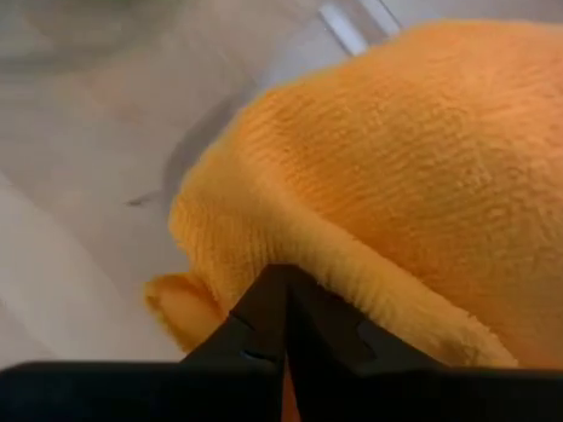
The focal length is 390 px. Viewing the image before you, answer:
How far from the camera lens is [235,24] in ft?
0.437

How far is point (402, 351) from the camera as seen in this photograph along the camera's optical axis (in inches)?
2.51

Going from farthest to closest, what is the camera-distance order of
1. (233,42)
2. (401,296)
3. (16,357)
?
1. (16,357)
2. (233,42)
3. (401,296)

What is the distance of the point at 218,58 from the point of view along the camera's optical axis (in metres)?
0.136

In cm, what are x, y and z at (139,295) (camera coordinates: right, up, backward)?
(-5.8, -3.5, -15.7)

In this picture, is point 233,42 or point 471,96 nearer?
point 471,96

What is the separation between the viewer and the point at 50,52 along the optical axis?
137 mm

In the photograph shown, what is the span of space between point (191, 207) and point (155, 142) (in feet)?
0.150

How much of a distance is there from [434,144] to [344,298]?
0.043 meters

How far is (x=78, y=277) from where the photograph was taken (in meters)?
0.156

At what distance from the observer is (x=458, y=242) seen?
101mm

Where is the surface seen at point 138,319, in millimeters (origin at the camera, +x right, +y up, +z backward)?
(-60, -45, -159)

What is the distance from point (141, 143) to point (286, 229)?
75mm

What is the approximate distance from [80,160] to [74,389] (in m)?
0.131

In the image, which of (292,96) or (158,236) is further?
(158,236)

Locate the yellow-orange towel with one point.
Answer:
[344,276]

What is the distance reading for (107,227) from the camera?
151 millimetres

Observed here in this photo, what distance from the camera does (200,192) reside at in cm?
10.9
